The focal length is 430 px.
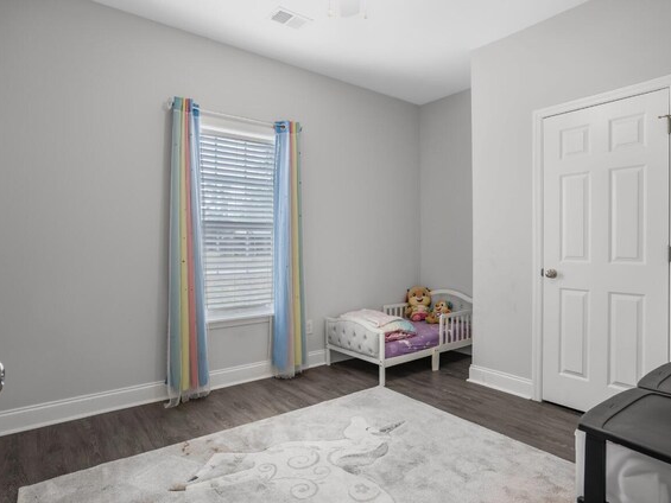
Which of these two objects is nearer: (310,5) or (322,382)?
(310,5)

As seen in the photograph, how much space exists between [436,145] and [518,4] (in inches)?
77.2

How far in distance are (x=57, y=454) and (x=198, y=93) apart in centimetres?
263

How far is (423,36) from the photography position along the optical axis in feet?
11.3

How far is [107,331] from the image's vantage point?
9.70 feet

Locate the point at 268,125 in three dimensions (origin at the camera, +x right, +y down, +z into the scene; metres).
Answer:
(-0.58, -1.10, 3.71)

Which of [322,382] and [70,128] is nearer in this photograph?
[70,128]

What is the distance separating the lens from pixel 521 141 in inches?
131

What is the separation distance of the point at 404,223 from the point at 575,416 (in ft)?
8.49

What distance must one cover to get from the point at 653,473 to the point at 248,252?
119 inches

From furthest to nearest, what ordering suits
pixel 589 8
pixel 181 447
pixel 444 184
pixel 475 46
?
1. pixel 444 184
2. pixel 475 46
3. pixel 589 8
4. pixel 181 447

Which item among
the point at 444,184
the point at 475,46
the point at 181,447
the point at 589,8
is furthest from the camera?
the point at 444,184

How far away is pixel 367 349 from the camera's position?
12.1 feet

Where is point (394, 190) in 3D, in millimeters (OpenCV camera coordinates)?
(661, -684, 4786)

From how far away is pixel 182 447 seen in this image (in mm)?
2418

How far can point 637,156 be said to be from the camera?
107 inches

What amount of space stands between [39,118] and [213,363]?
2.12 meters

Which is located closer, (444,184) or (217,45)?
(217,45)

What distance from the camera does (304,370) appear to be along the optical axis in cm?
393

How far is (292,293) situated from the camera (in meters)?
3.76

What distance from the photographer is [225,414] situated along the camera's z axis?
2924 mm

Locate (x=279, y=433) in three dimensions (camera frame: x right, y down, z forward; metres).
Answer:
(-0.34, 1.12, 2.61)

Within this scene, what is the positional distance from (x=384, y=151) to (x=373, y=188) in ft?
1.49
